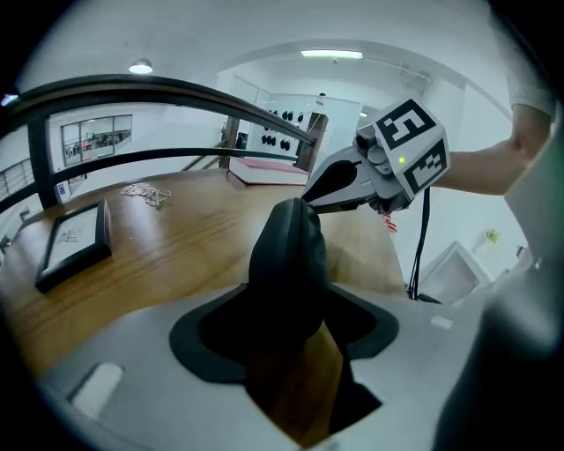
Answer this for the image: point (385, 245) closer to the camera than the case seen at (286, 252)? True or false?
False

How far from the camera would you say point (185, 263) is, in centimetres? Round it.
12 cm

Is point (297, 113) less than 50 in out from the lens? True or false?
False

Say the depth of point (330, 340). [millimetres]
89 mm

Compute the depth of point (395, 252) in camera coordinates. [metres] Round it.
0.24 m

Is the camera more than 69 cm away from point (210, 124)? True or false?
True

